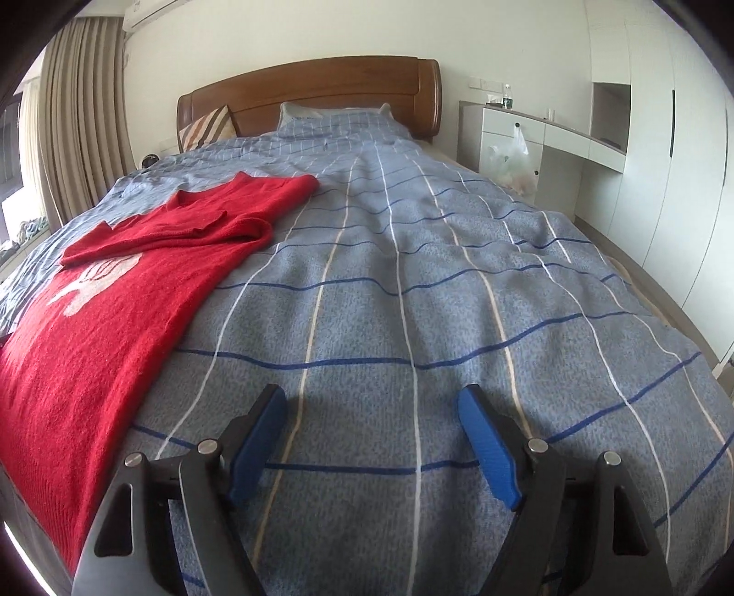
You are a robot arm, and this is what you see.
(1) which is deeper the surface at column 358, row 463 or the surface at column 300, row 106
Use a full sentence.
Solution: Checking the surface at column 358, row 463 against the surface at column 300, row 106, the farther from the camera turns out to be the surface at column 300, row 106.
(2) which is deeper the surface at column 493, row 274 or the surface at column 333, row 421
Use a full sentence.
Solution: Checking the surface at column 493, row 274 against the surface at column 333, row 421, the farther from the camera turns out to be the surface at column 493, row 274.
(3) which is deeper the surface at column 319, row 105 or the surface at column 269, row 533
Use a full sentence.
Solution: Checking the surface at column 319, row 105 against the surface at column 269, row 533, the farther from the camera turns out to be the surface at column 319, row 105.
(4) What's the as-the-crow-flies distance from the surface at column 457, row 463 to the surface at column 319, row 105, in inches? Use a full sentence.
Solution: The actual distance between the surface at column 457, row 463 and the surface at column 319, row 105 is close to 73 in.
(5) Tell me the distance from the viewpoint to the surface at column 457, row 463. (in inches) Use a full sentence.
Solution: From the lens, the surface at column 457, row 463 is about 3 in away.
(6) If you measured straight from the surface at column 333, row 421 to the surface at column 300, row 106 with a ruler, what would you get, in inches? Use a full sentence.
Solution: A straight line from the surface at column 333, row 421 to the surface at column 300, row 106 would be 69 in long.
